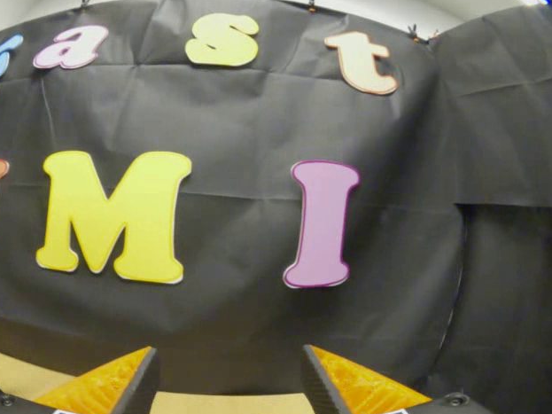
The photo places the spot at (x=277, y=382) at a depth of 75.9 cm.
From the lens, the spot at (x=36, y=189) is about 67.4 cm away.
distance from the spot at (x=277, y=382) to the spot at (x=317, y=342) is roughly 20.1 cm
